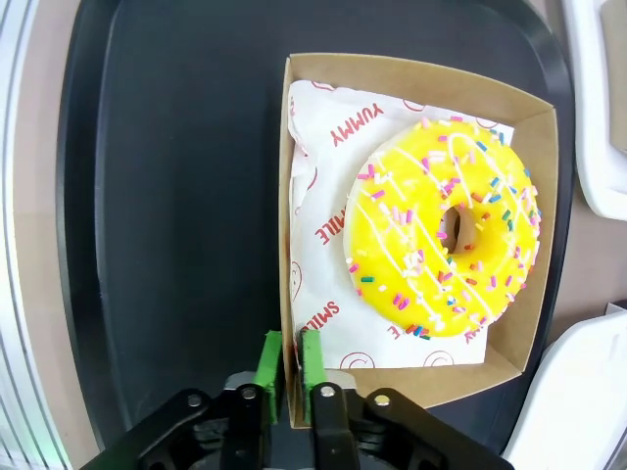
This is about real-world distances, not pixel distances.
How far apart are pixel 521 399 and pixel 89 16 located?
0.32 metres

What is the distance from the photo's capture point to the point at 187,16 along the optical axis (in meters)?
0.13

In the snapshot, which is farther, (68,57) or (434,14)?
(434,14)

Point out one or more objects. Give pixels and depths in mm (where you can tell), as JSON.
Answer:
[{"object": "cardboard box", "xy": [546, 245], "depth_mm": 149}, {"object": "yellow donut", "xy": [441, 241]}]

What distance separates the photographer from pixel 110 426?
5.67 inches

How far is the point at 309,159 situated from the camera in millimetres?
135

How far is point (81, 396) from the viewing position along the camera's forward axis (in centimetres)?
14.3

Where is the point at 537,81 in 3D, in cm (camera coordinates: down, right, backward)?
(-9.9, 13.7, -17.1)

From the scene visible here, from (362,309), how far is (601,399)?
33.1 cm

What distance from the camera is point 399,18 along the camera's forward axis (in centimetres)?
14.7

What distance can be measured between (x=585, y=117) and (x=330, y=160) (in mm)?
163

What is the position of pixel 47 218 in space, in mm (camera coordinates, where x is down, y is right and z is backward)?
(-11, -120, -128)

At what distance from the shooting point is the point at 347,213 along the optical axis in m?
0.13

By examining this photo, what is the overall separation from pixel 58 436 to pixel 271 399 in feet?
0.50

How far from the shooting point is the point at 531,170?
5.82 inches

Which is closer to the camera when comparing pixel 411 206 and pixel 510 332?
pixel 411 206

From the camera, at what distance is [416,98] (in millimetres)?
135

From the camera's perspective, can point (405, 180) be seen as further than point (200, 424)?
Yes
